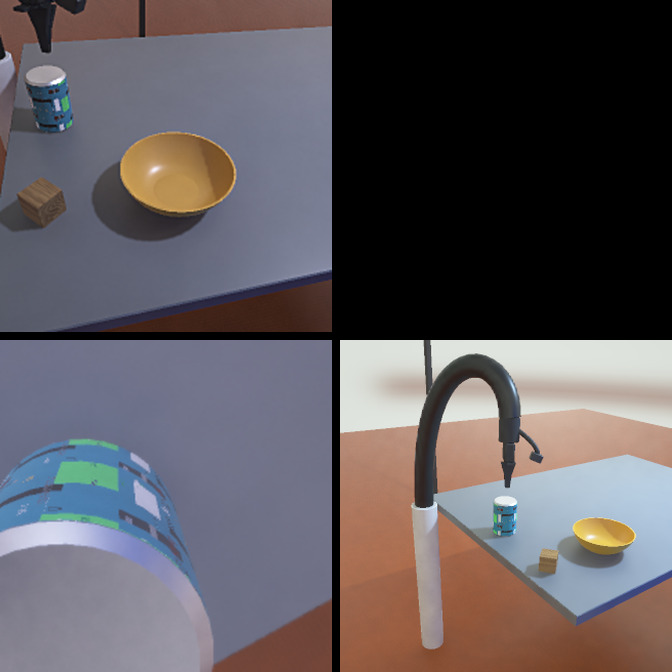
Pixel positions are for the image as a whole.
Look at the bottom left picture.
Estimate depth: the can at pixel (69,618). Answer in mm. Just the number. 142
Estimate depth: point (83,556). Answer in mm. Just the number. 137
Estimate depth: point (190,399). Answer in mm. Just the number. 239
